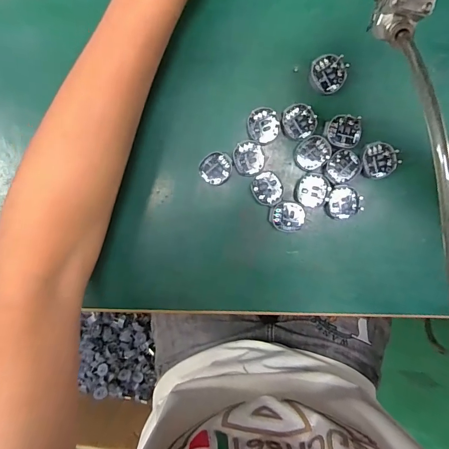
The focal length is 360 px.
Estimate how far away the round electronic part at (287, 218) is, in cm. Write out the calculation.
Endpoints: (269, 216), (305, 216)
Physical span ~ 3.0 cm
Span in pixels = 305 - 269 = 36 px
Depth = focal length * physical span / span in pixels = 360 * 3.0 / 36 = 30.0 cm
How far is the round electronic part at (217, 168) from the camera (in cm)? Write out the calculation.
Endpoints: (215, 152), (215, 186)
Physical span ~ 2.8 cm
Span in pixels = 186 - 152 = 34 px
Depth = focal length * physical span / span in pixels = 360 * 2.8 / 34 = 29.6 cm
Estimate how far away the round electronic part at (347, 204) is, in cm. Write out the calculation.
Endpoints: (325, 207), (364, 207)
Physical span ~ 3.2 cm
Span in pixels = 364 - 325 = 39 px
Depth = focal length * physical span / span in pixels = 360 * 3.2 / 39 = 29.5 cm
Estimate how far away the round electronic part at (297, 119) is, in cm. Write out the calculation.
Endpoints: (298, 103), (298, 141)
Physical span ~ 3.0 cm
Span in pixels = 141 - 103 = 38 px
Depth = focal length * physical span / span in pixels = 360 * 3.0 / 38 = 28.4 cm
